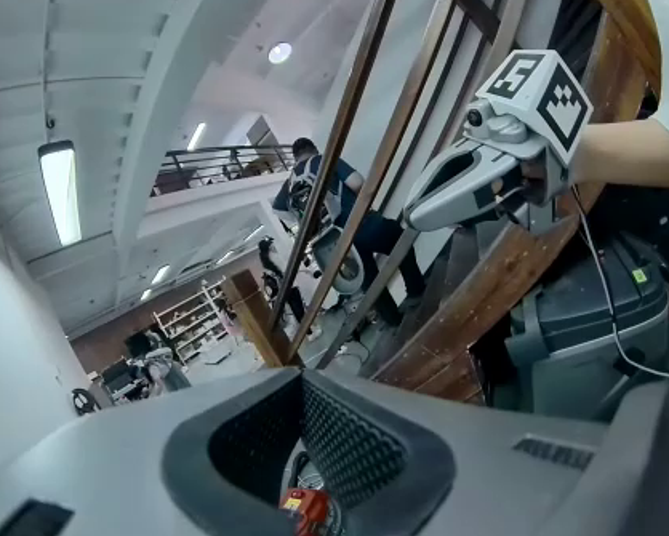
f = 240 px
1. Looking at this photo, what's the depth of the point at <112, 85> (m)? Roughly is fine. Number only.
0.8
2. Give the 3D distance separating the point at <460, 55> and the point at <215, 197>. In m, please. Roughly is fine. Number only.
3.5
3. Depth of the point at <448, 269> from the viewer (m)? Roughly is fine. Number only.
1.3
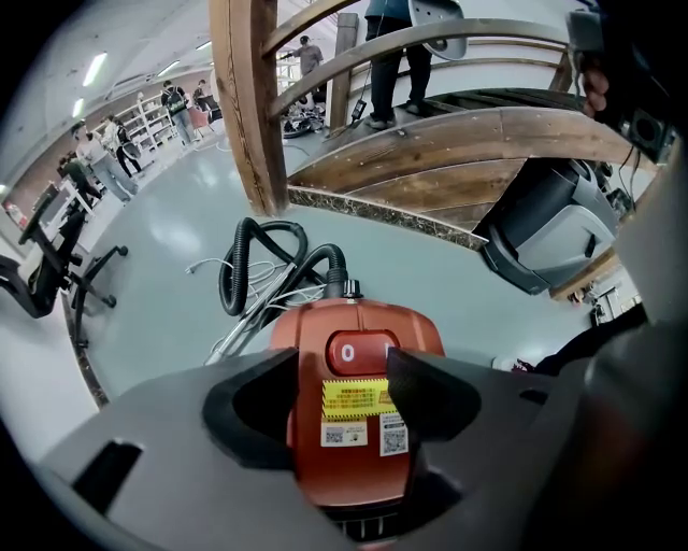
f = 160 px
4. Looking at this photo, what's the depth of the point at <483, 334> (m)? Roughly is fine. Number only.
0.5
5. Give the 3D distance separating the point at <271, 296> and the point at <441, 284>. In m, please. Roughly is fine. Number only.
0.7
6. Depth of the point at <247, 274> from the viewer (m)? Roughly is fine. Number only.
0.3
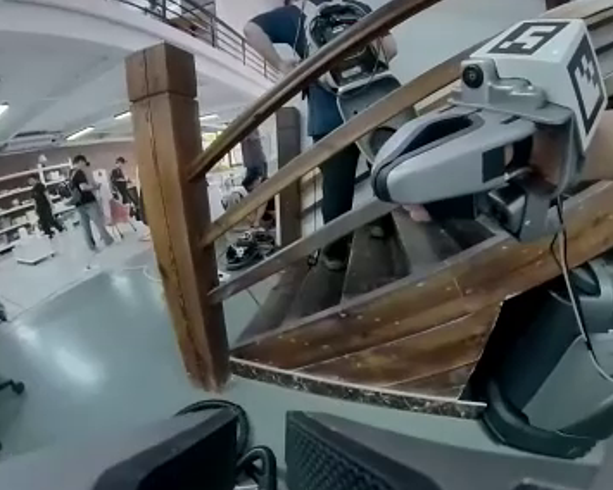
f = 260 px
7. Looking at this photo, what's the depth of the point at <40, 201> (m)? Roughly is fine. Number only.
3.8
8. Give the 3D distance separating the point at <40, 201> and the point at <436, 271>. In m, please. Roughly is fine. Number only.
6.7
9. Depth of the point at <228, 387> from the viewer (m)? Roughly is fine. Number only.
1.0
